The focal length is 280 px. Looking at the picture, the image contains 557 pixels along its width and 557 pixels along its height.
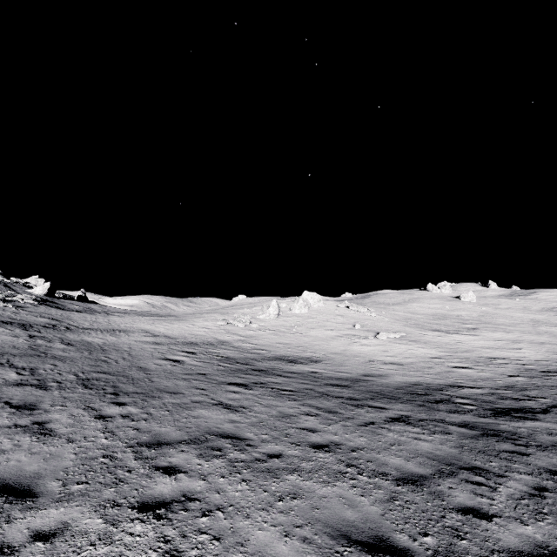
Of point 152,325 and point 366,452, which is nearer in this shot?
point 366,452

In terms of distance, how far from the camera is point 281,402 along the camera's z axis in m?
10.5

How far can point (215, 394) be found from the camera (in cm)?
1066

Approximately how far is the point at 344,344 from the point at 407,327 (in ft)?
39.5

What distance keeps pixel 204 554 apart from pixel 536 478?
7618mm

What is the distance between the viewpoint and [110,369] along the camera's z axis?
12.5 m

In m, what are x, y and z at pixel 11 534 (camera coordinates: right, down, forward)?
(-3.62, 3.48, 3.78)

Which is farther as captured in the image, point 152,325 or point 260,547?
point 152,325

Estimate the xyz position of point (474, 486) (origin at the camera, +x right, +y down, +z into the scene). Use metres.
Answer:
(4.22, 4.48, 5.99)

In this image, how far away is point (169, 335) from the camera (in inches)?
965

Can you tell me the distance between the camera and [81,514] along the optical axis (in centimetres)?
421

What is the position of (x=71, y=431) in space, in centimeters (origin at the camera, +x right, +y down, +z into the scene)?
(-496, 367, 669)

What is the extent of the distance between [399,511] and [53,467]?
21.2ft

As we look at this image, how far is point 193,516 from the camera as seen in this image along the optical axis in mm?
4402

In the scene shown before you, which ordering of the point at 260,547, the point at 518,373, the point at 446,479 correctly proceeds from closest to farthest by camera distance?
the point at 260,547 < the point at 446,479 < the point at 518,373

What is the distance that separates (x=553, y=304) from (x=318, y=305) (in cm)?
5680

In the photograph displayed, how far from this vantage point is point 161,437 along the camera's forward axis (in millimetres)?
6840

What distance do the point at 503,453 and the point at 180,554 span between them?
8.60 meters

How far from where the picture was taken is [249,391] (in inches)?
458

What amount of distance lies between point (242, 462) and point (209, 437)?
1401mm

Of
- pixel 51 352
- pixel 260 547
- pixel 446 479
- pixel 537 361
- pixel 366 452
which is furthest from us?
pixel 537 361

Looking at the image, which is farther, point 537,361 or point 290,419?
point 537,361

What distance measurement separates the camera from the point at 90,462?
5.53 metres
